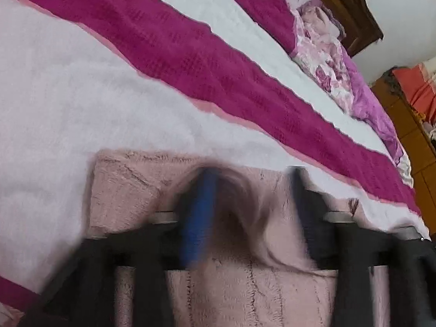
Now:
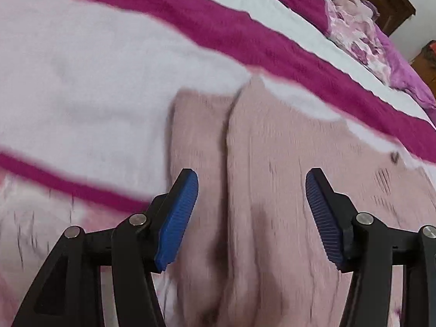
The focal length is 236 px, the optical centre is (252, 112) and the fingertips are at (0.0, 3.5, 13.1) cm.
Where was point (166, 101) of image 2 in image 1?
[86, 158]
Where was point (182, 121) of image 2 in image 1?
[102, 198]
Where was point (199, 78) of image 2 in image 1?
[133, 122]
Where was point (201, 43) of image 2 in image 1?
[142, 69]
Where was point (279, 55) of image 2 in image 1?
[237, 83]
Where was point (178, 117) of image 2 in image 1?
[96, 192]
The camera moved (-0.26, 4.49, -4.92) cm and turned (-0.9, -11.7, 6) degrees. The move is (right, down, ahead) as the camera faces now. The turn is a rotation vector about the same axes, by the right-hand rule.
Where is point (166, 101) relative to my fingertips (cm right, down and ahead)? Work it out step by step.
Match in image 1: (86, 158)
Lens distortion: too large to triangulate
Depth ≈ 18.2 cm
Right of the camera ≈ -7.0 cm
Down from the camera ≈ -1.0 cm
From the fingertips = (right, down, depth) - fingertips = (-7.0, -1.0, 18.2) - (0.0, 3.5, 13.1) = (-7.0, -4.5, 5.1) cm
Between the fingers? no
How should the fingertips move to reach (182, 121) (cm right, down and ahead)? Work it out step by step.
Match in image 1: (102, 198)
Lens distortion: too large to triangulate
Depth ≈ 16.4 cm
Right of the camera ≈ -5.1 cm
Down from the camera ≈ 0.6 cm
From the fingertips = (right, down, depth) - fingertips = (-5.1, 0.6, 16.4) - (0.0, 3.5, 13.1) = (-5.1, -2.9, 3.3) cm
Between the fingers? no
